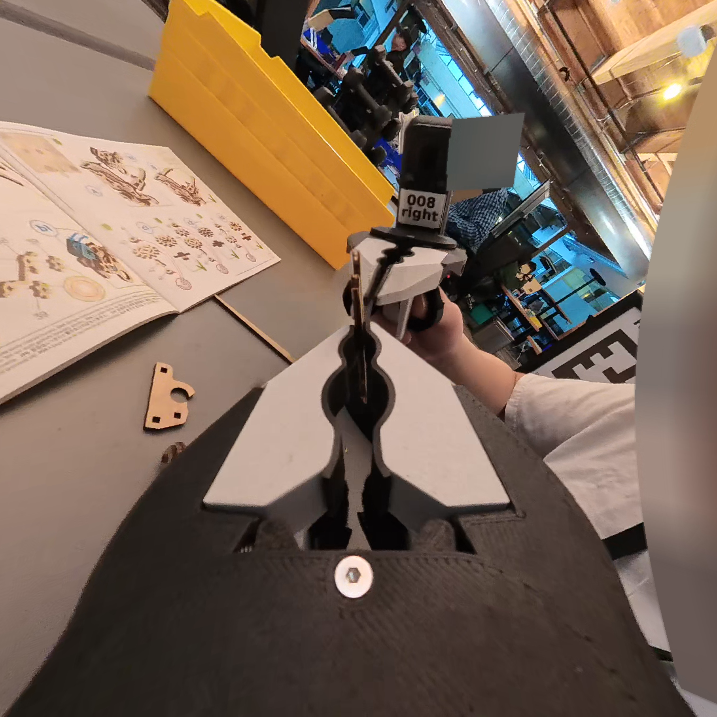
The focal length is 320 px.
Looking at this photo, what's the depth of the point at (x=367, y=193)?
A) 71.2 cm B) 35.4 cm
B) 35.4 cm
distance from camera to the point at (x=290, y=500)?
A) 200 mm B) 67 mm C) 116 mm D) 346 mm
B) 67 mm
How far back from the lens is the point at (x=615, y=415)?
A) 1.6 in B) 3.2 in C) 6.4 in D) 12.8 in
D) 12.8 in
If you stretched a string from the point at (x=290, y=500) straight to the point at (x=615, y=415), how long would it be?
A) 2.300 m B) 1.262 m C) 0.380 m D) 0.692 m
C) 0.380 m
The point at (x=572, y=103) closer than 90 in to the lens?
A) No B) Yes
A) No
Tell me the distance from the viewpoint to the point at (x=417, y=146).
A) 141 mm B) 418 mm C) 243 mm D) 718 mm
C) 243 mm
